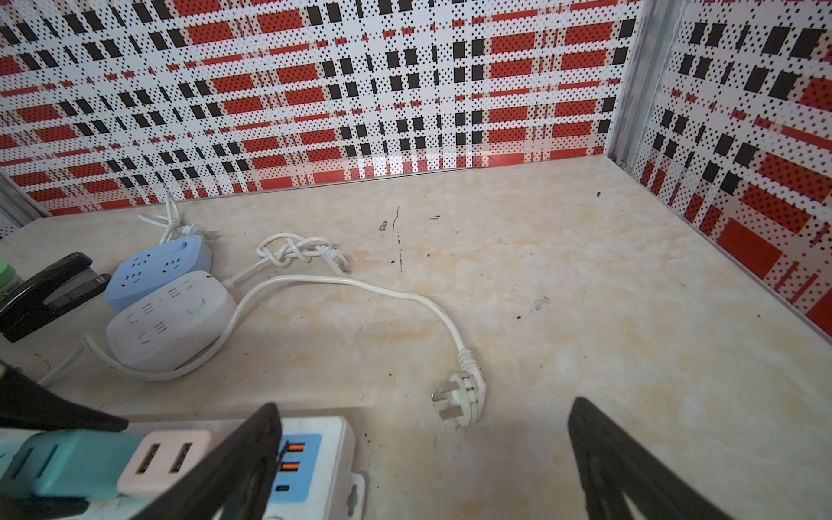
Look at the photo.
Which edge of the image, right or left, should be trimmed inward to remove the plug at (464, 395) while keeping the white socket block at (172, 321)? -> right
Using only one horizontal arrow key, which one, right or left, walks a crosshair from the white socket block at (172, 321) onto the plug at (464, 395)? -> right
